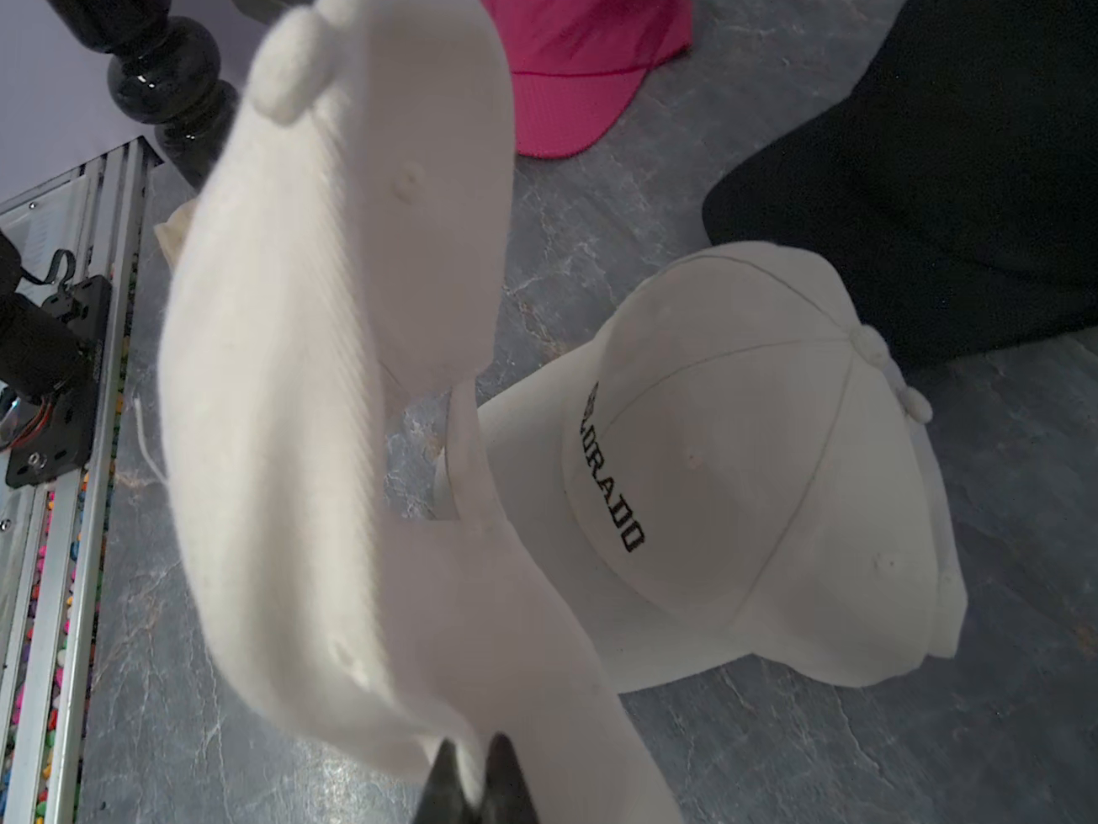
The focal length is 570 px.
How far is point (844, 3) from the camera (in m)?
0.433
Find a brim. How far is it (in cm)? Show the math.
Position in the image: (568, 109)
Endpoints: (580, 75), (583, 149)
Size in pixels = sqrt((583 - 580)^2 + (149 - 75)^2) = 74 px
True size ≈ 5.9 cm
Distance = focal length * true size / size in pixels = 570 * 5.9 / 74 = 45.4 cm
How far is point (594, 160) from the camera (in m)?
0.434
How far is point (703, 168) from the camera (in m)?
0.400
